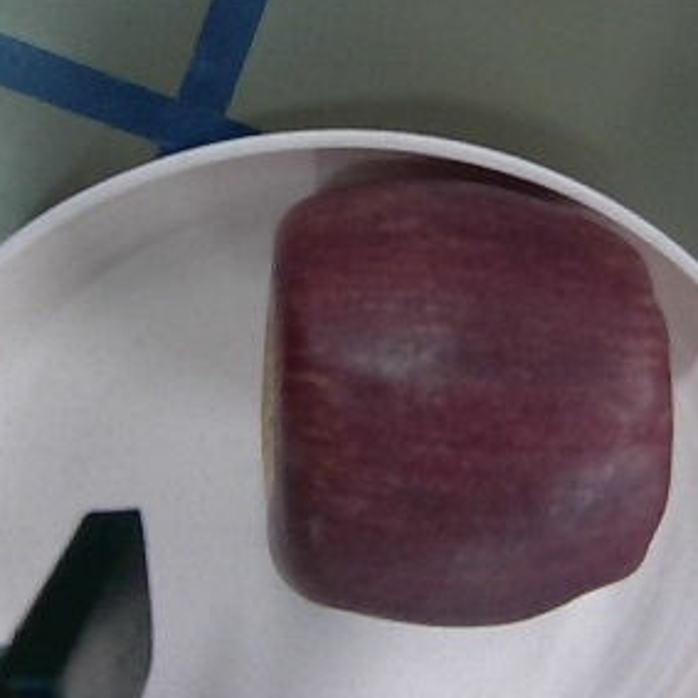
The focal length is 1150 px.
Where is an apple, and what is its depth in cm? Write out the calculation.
Position in the image: (472, 376)
Opposite edges: (469, 178), (469, 625)
Apparent span = 625 − 178 = 447 px
Actual span ≈ 7.2 cm
Depth = focal length × actual span / apparent span = 1150 × 7.2 / 447 = 18.5 cm
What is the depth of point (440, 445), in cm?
16.8
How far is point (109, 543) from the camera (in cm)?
13.2
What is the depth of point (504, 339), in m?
0.170
